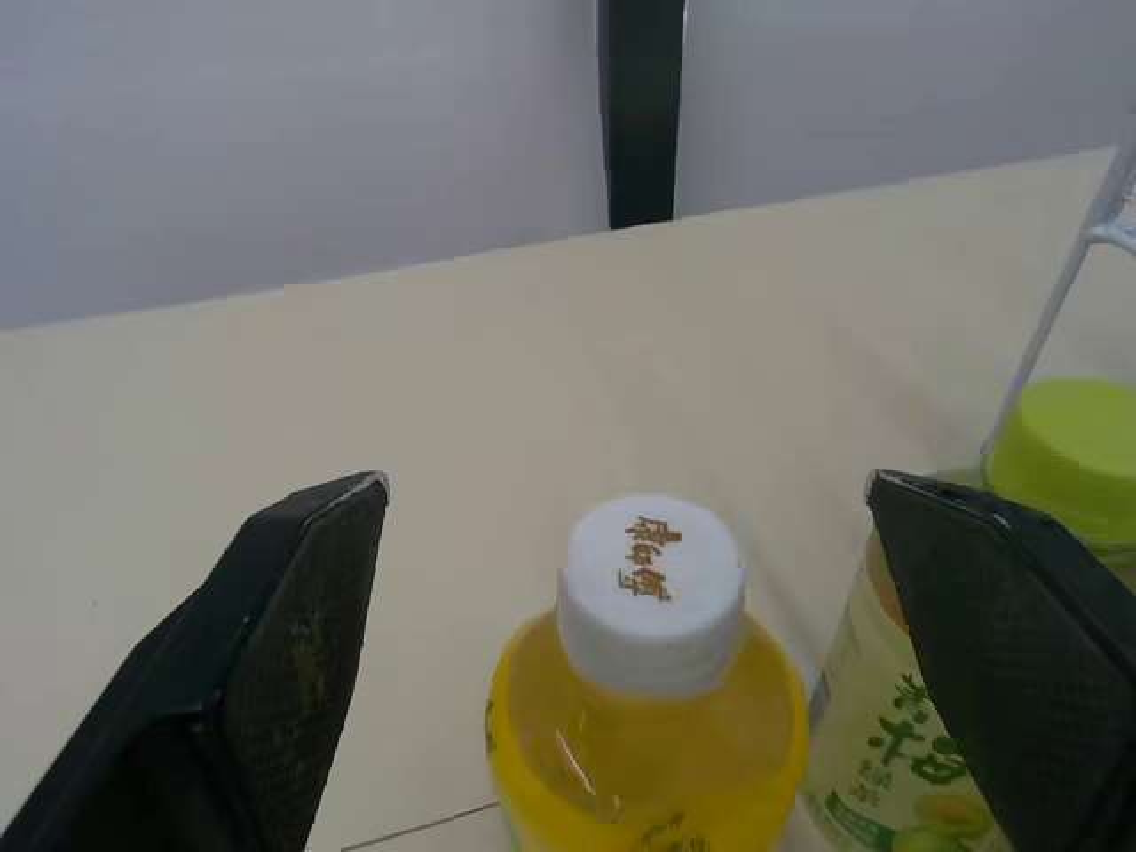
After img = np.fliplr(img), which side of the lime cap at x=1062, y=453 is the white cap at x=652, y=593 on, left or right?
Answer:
right
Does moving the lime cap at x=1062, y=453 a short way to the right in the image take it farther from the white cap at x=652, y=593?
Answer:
yes
